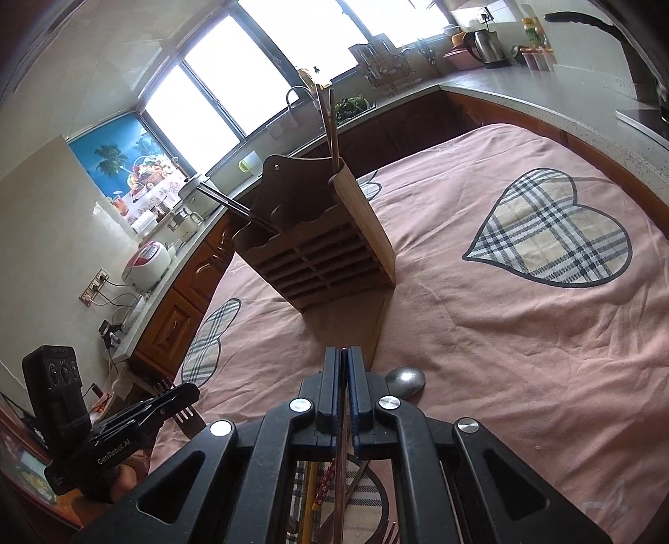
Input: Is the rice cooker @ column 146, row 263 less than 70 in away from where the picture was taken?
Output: yes
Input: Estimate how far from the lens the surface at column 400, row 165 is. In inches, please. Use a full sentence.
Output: The surface at column 400, row 165 appears at a camera distance of 19.5 in.
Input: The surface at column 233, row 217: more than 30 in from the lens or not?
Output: yes
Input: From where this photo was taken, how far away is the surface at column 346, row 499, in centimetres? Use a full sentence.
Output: The distance from the camera to the surface at column 346, row 499 is 14.8 cm.
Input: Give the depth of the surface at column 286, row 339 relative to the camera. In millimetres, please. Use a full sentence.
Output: The distance between the lens and the surface at column 286, row 339 is 323 mm.
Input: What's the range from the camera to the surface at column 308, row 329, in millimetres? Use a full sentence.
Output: The depth of the surface at column 308, row 329 is 315 mm.
